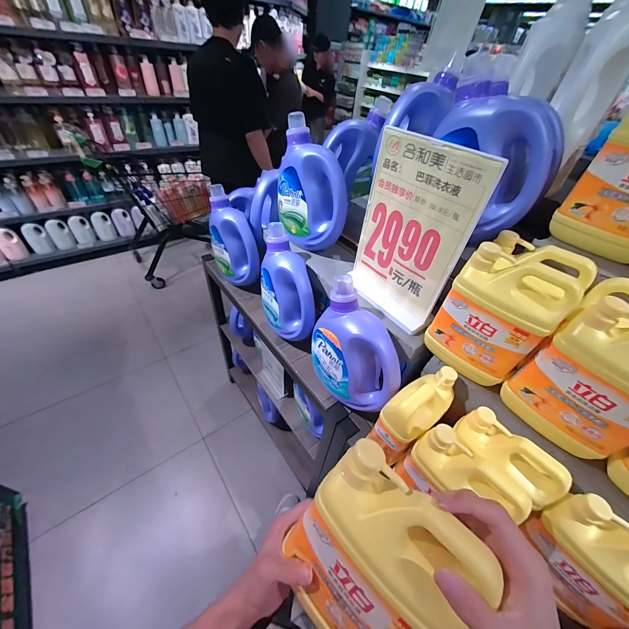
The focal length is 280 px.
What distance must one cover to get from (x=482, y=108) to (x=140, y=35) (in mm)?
2622

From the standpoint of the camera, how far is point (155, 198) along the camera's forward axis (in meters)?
1.97

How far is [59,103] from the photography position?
1896mm

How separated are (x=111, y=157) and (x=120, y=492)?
2.31 meters

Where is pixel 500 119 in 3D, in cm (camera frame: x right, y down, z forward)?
(31.4, -32.8, 46.3)

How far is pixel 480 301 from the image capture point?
420 mm

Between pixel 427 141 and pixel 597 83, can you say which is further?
pixel 597 83

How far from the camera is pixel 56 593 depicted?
3.311 ft

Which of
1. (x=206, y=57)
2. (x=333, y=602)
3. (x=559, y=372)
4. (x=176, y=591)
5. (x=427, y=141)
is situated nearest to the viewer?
(x=333, y=602)

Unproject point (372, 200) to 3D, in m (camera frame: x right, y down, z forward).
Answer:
(0.119, -0.234, 0.564)

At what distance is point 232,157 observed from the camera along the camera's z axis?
1.67 meters

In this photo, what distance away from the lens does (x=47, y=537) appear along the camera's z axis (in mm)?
1113

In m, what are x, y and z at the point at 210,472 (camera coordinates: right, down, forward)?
(-0.509, 0.772, 1.347)

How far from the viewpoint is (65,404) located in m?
1.58

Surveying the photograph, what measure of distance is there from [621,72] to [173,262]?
9.318 feet

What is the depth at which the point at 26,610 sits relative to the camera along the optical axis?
0.94 meters

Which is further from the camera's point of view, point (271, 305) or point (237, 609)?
point (271, 305)

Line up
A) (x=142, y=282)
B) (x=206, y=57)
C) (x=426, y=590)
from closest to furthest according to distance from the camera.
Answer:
1. (x=426, y=590)
2. (x=206, y=57)
3. (x=142, y=282)

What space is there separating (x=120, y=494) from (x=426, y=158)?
1717mm

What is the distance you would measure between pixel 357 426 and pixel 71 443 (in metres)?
1.63

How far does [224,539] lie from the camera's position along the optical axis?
46.17 inches

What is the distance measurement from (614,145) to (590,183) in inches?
2.03

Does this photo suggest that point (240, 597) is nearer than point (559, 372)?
Yes
